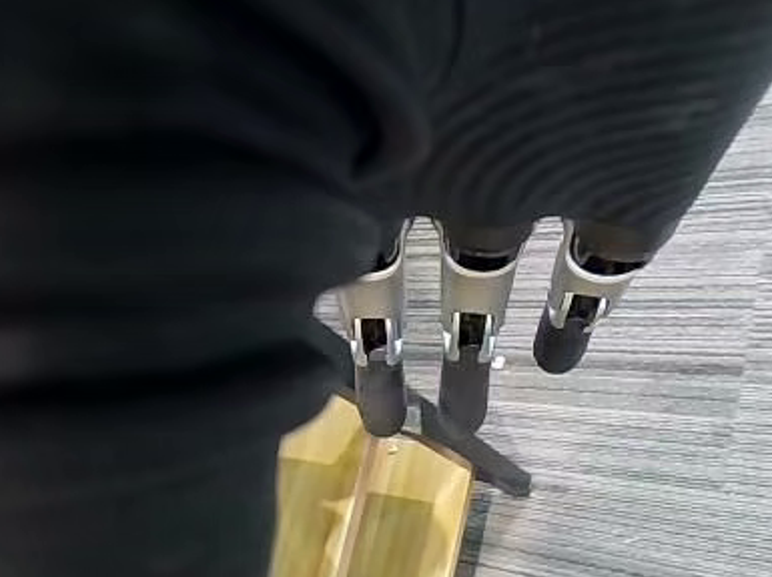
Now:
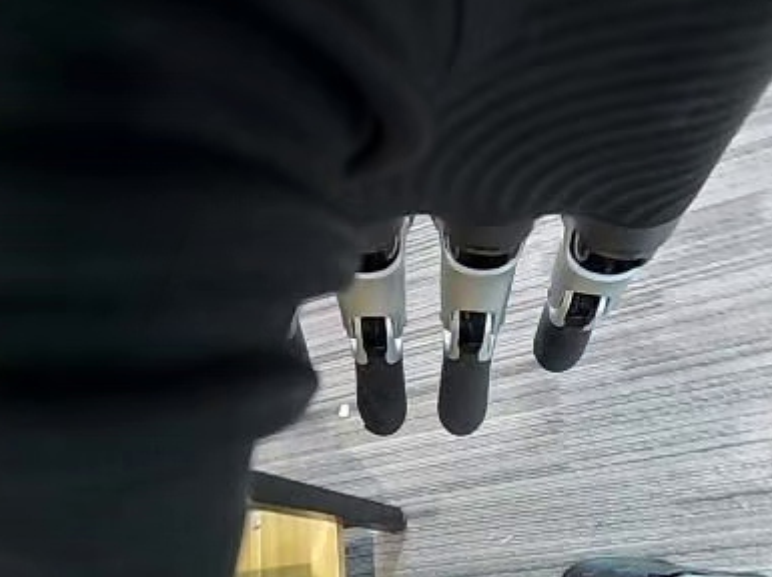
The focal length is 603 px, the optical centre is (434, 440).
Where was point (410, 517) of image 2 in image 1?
[535, 487]
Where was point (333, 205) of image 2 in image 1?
on the gripper
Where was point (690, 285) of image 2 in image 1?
out of view
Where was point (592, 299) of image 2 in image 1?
on the gripper
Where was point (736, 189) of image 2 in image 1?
out of view
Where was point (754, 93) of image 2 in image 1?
on the gripper
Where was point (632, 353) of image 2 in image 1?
out of view
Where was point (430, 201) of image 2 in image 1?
on the gripper
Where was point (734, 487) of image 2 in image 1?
out of view
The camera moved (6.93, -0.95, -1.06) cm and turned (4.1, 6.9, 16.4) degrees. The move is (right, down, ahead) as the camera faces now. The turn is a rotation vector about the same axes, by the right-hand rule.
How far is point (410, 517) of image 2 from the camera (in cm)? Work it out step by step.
Match in image 1: (535, 487)
Lens distortion: small
Corrected for the turn = (535, 487) rotated by (-4.1, -6.9, -16.4) degrees = (478, 509)
Shift in x = 478 - 410 = 68 px
Pixels from centre = 478 - 434 = 44 px
Depth = (focal length * move right - pixels from centre * move ahead) / shift = (603 * 6.93 - 44 * (-1.06)) / 68 = (4178.79 - (-46.64)) / 68 = 4225.43 / 68 = 62.1 cm
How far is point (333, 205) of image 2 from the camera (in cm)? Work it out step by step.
Match in image 1: it moves with the camera, so can't triangulate
Depth by eye: about 5.2 cm
